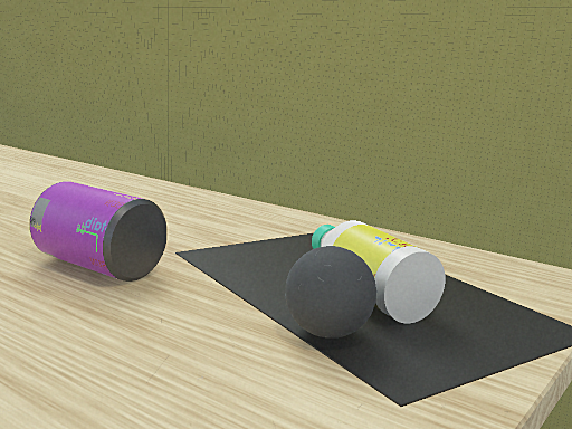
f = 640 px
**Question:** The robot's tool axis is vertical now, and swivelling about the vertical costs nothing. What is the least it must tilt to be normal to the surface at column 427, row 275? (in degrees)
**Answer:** 90 degrees

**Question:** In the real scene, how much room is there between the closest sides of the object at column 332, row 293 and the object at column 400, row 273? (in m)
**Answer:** 0.010 metres

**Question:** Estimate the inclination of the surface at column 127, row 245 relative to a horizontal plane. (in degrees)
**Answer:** 90 degrees

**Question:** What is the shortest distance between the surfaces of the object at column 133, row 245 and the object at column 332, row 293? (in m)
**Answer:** 0.154 metres

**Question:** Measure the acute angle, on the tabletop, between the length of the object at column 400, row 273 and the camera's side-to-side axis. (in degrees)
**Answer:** 63 degrees

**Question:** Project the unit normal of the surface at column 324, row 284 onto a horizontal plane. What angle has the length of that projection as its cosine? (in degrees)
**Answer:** 28 degrees

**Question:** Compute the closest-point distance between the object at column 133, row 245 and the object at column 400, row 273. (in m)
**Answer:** 0.134 metres

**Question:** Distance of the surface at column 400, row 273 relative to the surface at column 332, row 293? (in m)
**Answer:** 0.075 metres

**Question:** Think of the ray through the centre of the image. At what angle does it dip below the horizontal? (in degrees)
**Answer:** 14 degrees

